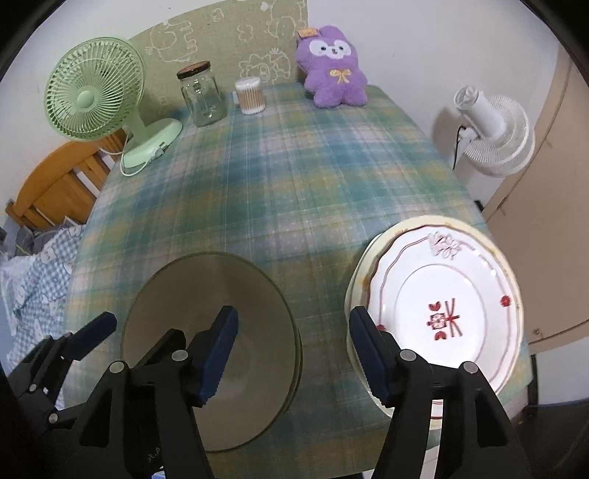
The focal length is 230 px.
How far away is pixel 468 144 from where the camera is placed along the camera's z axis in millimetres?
466

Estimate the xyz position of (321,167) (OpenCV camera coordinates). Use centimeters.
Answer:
(4.1, -12.3, 30.9)

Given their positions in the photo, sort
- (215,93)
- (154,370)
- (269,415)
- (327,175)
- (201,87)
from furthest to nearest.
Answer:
(215,93), (201,87), (327,175), (269,415), (154,370)

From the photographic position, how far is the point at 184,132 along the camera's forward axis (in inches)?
16.26

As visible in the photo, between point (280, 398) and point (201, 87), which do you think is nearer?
point (280, 398)

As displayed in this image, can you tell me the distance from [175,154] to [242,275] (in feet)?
1.23

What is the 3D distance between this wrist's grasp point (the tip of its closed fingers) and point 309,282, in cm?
10.4

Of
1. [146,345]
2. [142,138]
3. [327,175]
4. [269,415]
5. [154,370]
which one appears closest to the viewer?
[154,370]

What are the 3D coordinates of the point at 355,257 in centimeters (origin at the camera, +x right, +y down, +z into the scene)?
(6.8, 0.5, 23.9)

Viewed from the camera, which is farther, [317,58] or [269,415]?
[317,58]

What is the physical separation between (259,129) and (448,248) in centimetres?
36.4

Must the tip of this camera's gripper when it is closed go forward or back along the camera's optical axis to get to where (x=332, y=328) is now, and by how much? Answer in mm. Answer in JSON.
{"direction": "forward", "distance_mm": 78}

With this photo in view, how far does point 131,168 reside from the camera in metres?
0.38

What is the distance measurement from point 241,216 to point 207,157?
164 millimetres

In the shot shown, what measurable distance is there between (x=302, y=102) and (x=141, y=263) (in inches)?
17.33

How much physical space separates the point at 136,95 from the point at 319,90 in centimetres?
35.3

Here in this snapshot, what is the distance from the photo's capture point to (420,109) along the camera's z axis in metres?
0.53

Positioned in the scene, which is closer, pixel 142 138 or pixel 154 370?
pixel 154 370

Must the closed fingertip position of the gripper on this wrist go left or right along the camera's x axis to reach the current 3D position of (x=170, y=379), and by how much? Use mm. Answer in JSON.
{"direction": "left", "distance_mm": 43}

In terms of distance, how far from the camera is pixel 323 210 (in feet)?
0.89

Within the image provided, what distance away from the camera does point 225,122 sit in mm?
405

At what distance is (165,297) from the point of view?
0.14 meters

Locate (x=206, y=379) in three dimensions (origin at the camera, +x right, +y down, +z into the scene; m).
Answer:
(-0.031, 0.046, 0.069)

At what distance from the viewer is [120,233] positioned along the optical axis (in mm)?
294

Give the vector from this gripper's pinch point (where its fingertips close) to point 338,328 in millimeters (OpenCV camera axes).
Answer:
(42, 37, 77)

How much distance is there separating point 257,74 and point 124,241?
47.9 centimetres

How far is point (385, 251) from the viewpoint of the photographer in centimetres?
18.0
